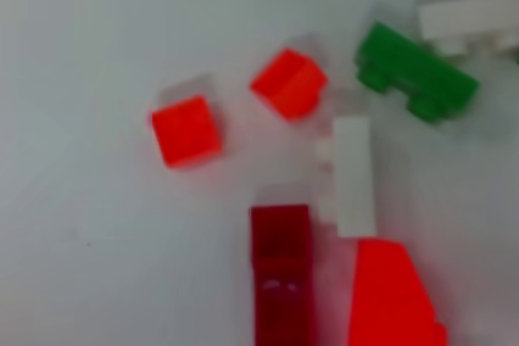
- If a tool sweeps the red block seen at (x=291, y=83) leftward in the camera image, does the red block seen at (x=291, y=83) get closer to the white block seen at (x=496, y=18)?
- No
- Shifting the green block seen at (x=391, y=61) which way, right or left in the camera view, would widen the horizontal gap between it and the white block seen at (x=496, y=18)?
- Left
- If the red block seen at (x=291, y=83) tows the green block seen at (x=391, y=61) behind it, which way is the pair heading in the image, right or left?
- Left
